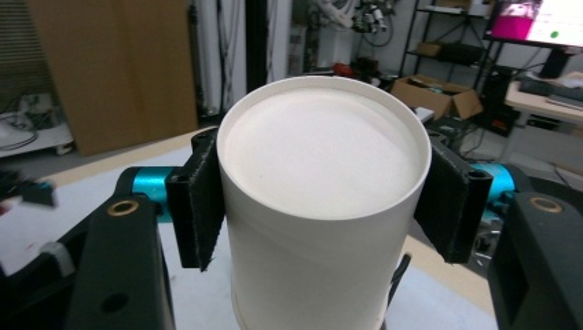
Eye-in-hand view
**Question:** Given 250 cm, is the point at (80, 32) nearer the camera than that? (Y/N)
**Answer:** Y

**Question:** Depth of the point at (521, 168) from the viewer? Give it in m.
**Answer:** Estimated at 1.998 m.

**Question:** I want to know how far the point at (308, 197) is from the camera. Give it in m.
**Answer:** 0.073 m or so.

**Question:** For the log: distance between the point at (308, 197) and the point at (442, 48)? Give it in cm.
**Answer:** Close to 312.8 cm.

